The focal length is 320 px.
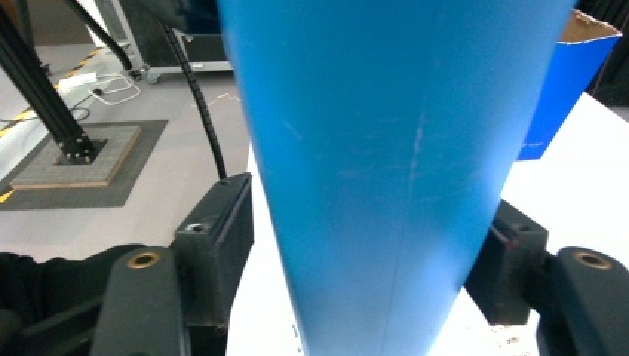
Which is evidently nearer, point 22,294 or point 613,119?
point 22,294

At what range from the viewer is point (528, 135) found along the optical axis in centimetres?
40.1

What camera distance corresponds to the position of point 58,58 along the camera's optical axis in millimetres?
2703

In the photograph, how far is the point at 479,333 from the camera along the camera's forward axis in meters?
0.271

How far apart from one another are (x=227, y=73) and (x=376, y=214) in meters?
2.367

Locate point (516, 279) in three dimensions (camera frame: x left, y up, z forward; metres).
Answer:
(-0.047, -0.024, 0.074)

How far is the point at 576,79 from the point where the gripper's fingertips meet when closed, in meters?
0.379

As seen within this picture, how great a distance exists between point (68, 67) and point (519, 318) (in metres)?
3.315

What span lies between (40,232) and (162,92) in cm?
113.4

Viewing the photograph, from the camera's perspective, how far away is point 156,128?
1778 mm

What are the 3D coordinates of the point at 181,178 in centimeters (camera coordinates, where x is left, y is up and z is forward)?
(59.9, -0.5, 145.9)

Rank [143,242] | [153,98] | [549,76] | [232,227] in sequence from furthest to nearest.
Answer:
[153,98] > [143,242] > [549,76] > [232,227]

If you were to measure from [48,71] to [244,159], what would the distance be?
2.111 meters

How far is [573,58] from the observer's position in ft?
1.074

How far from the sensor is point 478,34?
47 mm

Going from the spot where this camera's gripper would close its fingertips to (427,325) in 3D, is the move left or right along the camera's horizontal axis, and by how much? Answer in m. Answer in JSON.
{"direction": "right", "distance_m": 0.026}

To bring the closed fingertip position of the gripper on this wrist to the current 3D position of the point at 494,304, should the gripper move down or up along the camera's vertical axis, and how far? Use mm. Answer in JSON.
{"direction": "down", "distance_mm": 24}

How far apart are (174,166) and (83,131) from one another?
1.764ft

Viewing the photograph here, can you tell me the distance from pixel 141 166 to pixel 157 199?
272 millimetres

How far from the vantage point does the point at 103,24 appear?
2.531m

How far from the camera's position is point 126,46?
8.418ft

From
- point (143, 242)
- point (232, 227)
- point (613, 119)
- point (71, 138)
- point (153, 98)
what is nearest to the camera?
point (232, 227)

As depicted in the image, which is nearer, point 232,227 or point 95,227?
point 232,227

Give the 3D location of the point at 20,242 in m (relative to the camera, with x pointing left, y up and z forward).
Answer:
(1.127, -0.249, 1.228)

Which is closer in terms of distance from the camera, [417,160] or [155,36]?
[417,160]

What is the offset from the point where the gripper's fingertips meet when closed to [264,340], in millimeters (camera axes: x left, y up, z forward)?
(51, -132, 162)

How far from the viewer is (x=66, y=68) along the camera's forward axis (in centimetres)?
254.1
